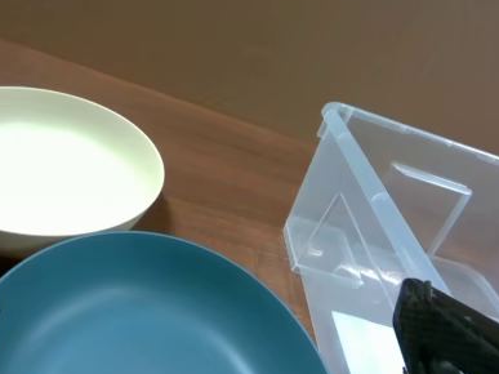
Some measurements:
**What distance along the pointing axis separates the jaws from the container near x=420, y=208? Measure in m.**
Approximately 0.304 metres.

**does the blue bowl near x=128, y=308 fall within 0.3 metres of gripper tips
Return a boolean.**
True

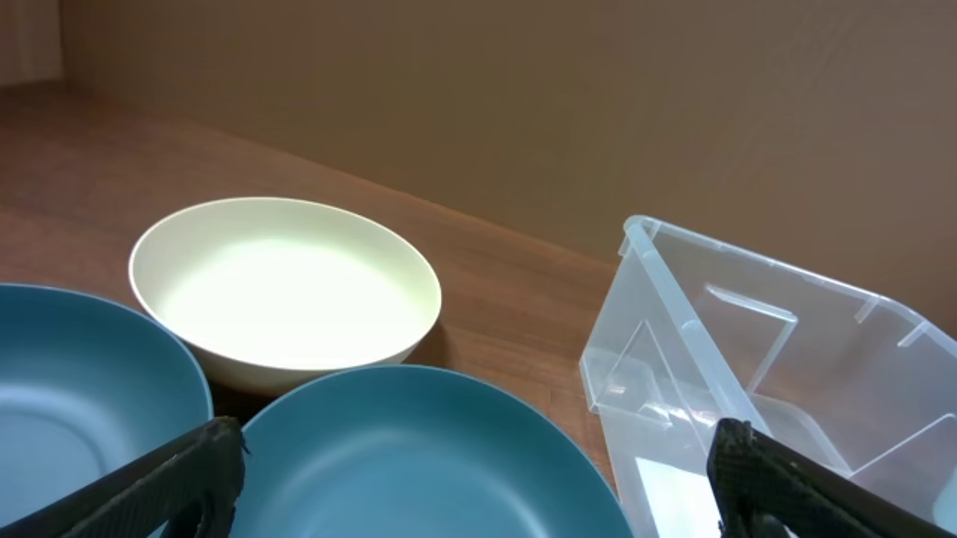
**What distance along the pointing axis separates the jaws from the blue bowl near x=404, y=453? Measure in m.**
Approximately 0.138 metres.

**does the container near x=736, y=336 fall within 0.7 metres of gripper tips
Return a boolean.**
True

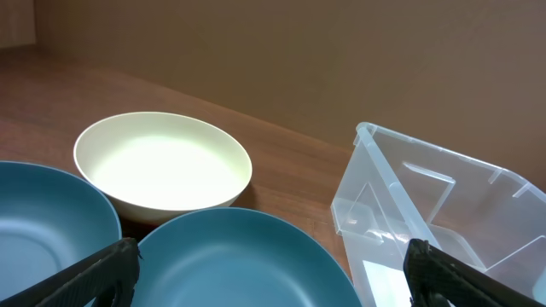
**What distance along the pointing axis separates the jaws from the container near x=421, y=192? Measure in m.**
Approximately 0.304 metres.

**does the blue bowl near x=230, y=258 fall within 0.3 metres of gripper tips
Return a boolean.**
True

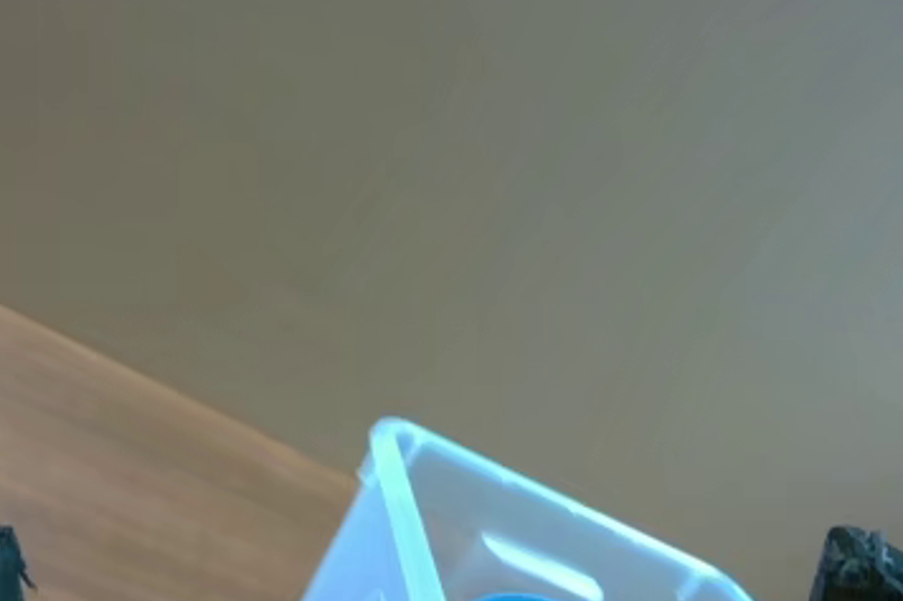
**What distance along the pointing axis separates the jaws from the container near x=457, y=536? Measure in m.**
Approximately 0.280 metres.

